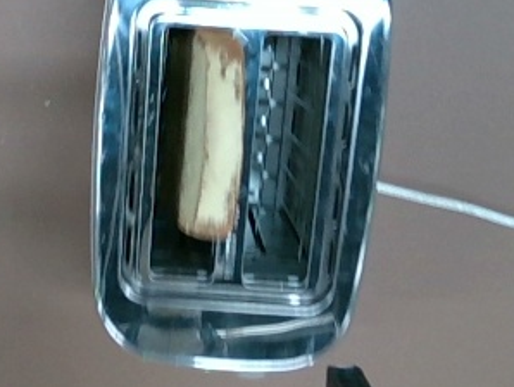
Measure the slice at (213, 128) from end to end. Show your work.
Real size: about 11.1 cm
Opposite edges: (204, 239), (222, 29)
Size in the image = sqrt((222 - 204)^2 + (239 - 29)^2) = 211 px
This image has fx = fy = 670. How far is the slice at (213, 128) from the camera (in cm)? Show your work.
Depth = focal length * real size / size in the image = 670 * 11.1 / 211 = 35.2 cm
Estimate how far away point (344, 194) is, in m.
0.367
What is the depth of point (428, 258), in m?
0.553
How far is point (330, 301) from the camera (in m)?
0.375
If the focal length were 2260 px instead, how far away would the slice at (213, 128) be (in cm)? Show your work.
Depth = focal length * real size / size in the image = 2260 * 11.1 / 211 = 118.9 cm
